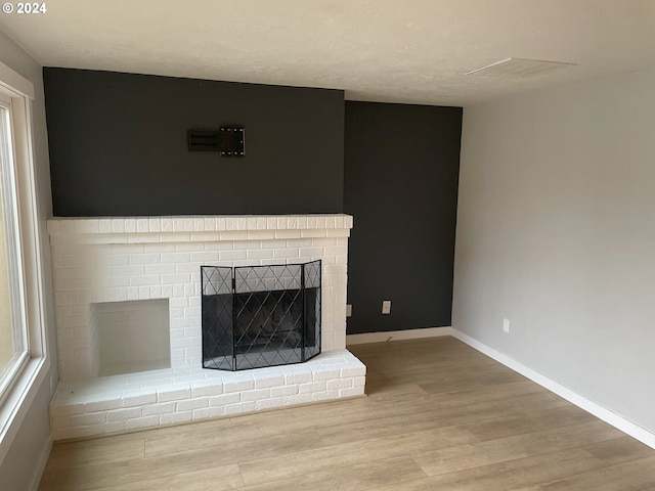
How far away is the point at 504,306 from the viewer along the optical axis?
3.96 m

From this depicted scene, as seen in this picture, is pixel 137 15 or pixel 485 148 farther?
pixel 485 148

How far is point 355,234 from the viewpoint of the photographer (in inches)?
165

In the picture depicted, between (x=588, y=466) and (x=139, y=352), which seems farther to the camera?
(x=139, y=352)

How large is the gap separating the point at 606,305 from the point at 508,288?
937 mm

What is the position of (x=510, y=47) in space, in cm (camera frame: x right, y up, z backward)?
(87, 95, -228)

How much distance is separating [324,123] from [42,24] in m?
1.90

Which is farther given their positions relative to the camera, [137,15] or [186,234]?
[186,234]

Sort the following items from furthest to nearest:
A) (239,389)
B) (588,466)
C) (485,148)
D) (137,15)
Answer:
(485,148), (239,389), (588,466), (137,15)

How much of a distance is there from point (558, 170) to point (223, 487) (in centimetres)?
293

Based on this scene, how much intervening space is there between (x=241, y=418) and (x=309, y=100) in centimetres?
222

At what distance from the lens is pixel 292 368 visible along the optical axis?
3.22m

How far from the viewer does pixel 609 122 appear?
2951 mm

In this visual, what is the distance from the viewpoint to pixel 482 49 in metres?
2.32

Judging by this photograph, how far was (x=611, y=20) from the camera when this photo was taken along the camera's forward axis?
6.22ft

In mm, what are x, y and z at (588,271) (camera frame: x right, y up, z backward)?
(1719, -172, -3127)

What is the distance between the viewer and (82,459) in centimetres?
254

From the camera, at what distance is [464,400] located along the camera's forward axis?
3.30m

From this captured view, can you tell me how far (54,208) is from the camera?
2.98 m

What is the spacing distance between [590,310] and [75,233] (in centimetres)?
330

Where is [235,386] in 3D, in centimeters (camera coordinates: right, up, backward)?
(-58, -89, -301)

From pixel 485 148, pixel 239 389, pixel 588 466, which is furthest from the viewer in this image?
pixel 485 148

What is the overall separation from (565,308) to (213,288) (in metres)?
2.44
